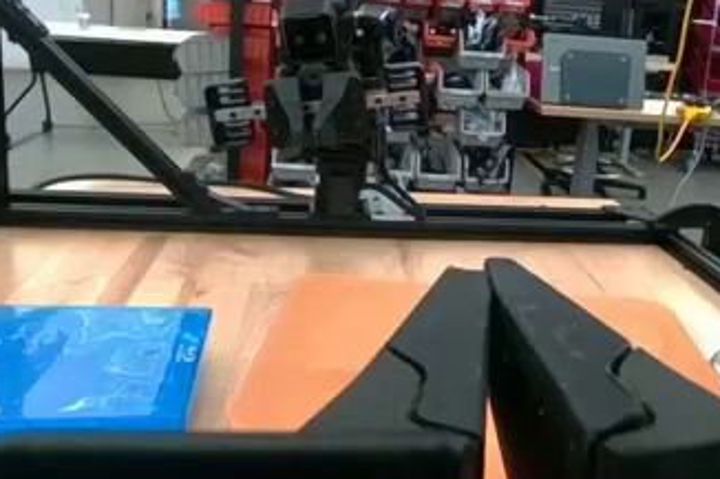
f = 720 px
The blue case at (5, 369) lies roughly 38.6 cm from the fingertips.
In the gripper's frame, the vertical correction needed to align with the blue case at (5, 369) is 19.2 cm down.
